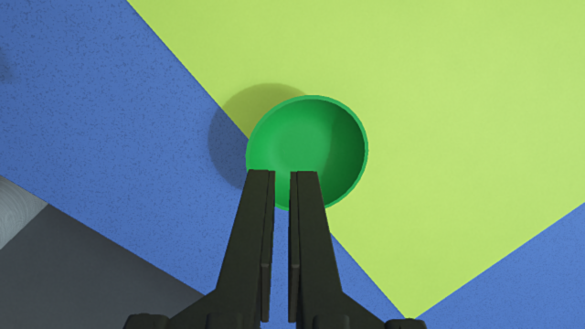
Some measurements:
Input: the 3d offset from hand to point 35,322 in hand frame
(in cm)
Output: 27.2 cm left; 26.0 cm down; 13.2 cm forward
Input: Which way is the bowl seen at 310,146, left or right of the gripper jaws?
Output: right
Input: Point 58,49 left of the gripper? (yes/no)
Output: yes
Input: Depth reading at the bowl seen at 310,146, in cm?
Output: about 28.4 cm
